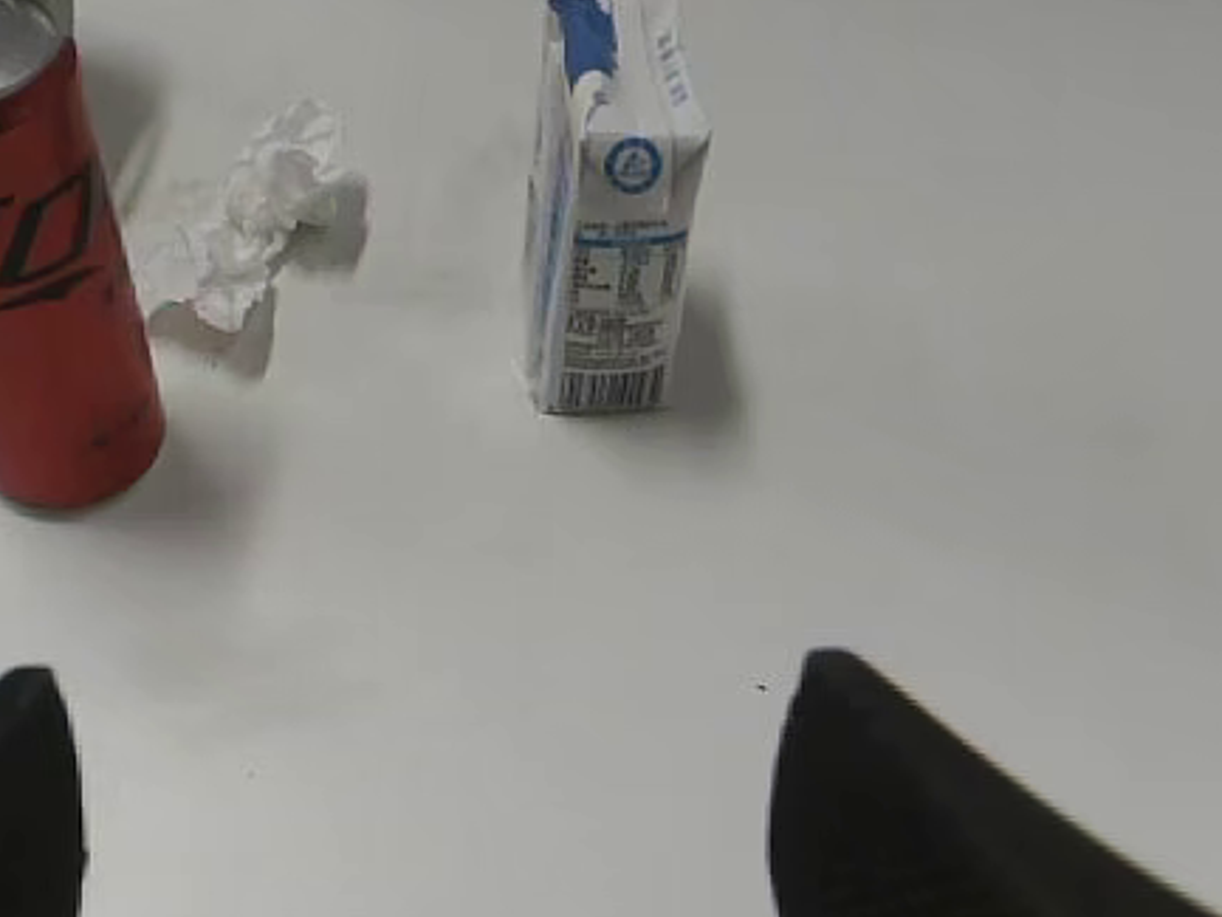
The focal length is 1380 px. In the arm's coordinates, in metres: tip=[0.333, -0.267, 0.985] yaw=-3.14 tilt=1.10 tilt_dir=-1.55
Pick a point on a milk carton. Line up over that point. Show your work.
Milk carton: at (622, 125)
Spot straight below the gripper: below the picture
Error right in the picture ≈ 0.045 m
Error up in the picture ≈ 0.225 m
Picture right, in the arm's axes = (cos(yaw), sin(yaw)) = (cos(-3.14), sin(-3.14)) = (-1.000, -0.002)
Picture up, in the arm's axes = (-sin(yaw), cos(yaw)) = (0.002, -1.000)
Move = error right · picture right + error up · picture up = 0.045 · (-1.000, -0.002) + 0.225 · (0.002, -1.000) = (-0.045, -0.225) m
Target = tip + move = (0.333, -0.267) + (-0.045, -0.225) = (0.288, -0.492) m
Distance to move = √((-0.045)² + (-0.225)²) = 0.229 m
Lined up before the move (within 0.02 m)? 0.229 ≥ 0.02, so no
